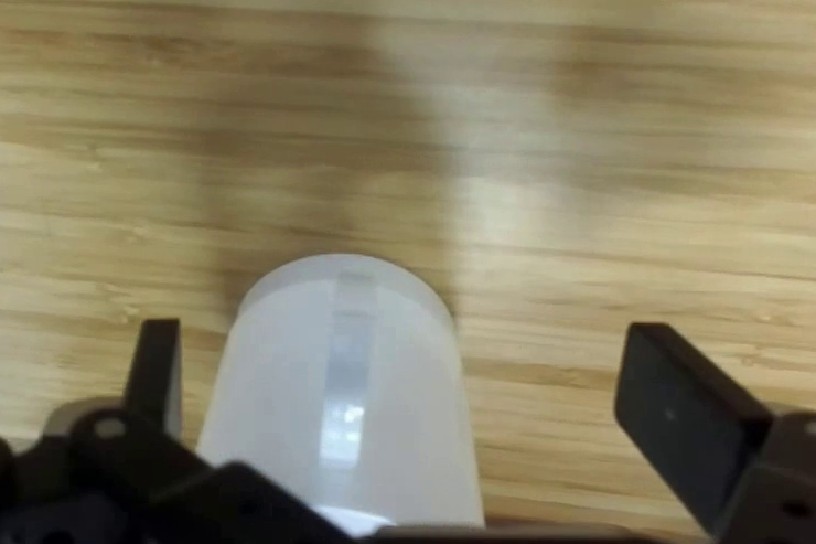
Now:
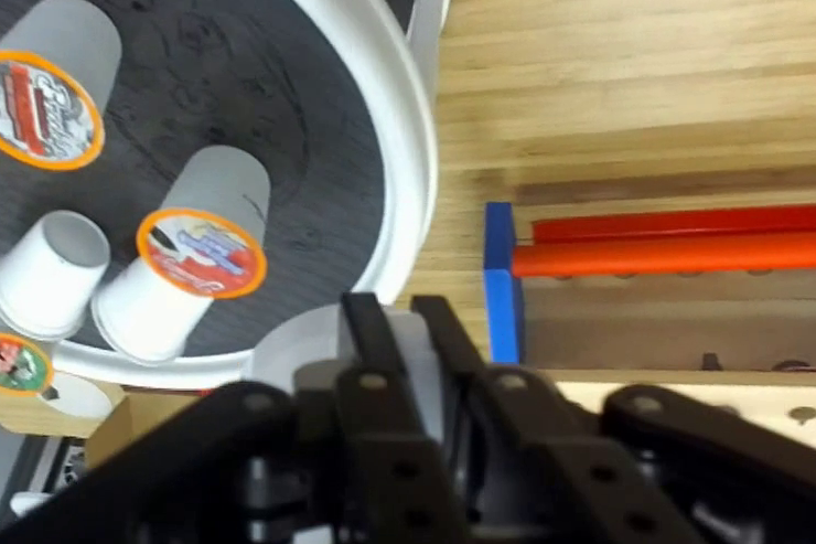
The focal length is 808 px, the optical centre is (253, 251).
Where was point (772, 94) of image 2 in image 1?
[478, 402]
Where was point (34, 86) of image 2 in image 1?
out of view
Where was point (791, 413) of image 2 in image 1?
out of view
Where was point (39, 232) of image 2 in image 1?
out of view
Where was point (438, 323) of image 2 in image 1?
on the gripper
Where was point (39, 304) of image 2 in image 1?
out of view
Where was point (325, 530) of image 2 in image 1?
moved
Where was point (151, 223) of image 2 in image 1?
out of view
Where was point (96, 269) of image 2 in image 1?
out of view
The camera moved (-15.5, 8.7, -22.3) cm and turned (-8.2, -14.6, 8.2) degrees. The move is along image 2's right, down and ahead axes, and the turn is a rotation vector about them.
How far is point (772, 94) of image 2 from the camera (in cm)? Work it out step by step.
Same point in image 1: (478, 402)
Lens distortion: small
Without the rotation = (478, 402) rotated by (8.2, 14.6, -8.2) degrees = (730, 242)
Disparity in y = 242 - 94 = 148 px
Pixels from centre = 242 - 251 = -9 px
Depth = (focal length · move down - pixels from centre · move ahead) / disparity = (808 · 8.7 - (-9) · (-22.3)) / 148 = (7029.6 - 200.7) / 148 = 6828.9 / 148 = 46.1 cm
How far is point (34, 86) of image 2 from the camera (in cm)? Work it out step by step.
Same point in image 1: out of view, so can't triangulate
Estimated depth ≈ 26.5 cm
